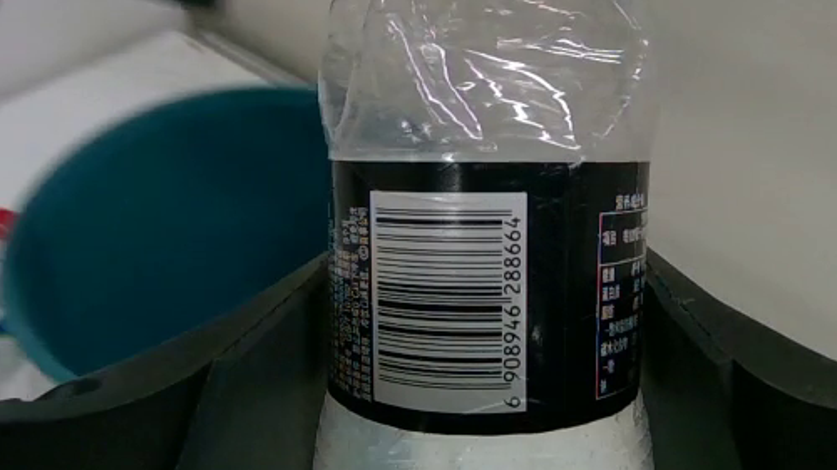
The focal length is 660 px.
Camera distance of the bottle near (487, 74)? It's about 96 mm away.
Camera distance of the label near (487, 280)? It's about 94 mm away.
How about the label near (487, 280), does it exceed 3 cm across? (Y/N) Y
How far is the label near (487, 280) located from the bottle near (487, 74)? About 30 mm apart.
